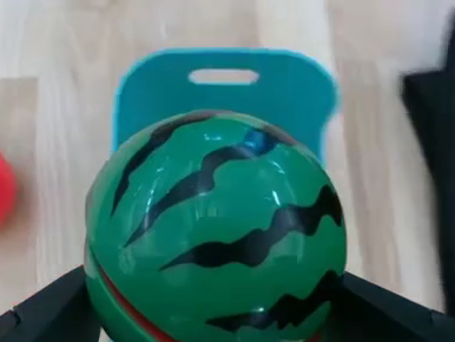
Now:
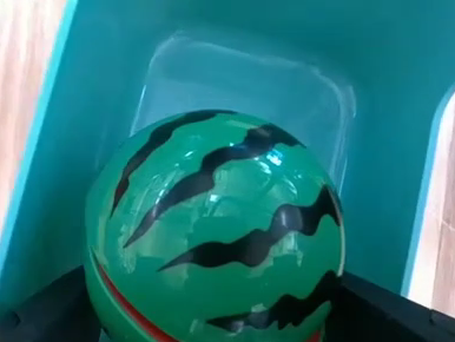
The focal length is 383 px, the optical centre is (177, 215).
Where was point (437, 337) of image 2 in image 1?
on the gripper
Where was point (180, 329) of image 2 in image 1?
moved
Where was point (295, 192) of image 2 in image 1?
moved
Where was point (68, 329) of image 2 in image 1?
on the gripper
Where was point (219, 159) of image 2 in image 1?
moved
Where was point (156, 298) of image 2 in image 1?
moved
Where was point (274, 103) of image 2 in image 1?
hidden
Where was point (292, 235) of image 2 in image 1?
moved
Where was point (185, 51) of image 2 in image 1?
hidden
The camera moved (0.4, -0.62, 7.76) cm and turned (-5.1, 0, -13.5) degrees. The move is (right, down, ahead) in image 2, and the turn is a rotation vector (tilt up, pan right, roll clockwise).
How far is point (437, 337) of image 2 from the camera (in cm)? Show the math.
Match in image 1: it moves with the camera, so can't triangulate
Depth ≈ 6.4 cm
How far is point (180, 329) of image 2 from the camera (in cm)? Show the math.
Match in image 1: it moved, so can't triangulate
Depth ≈ 6.7 cm
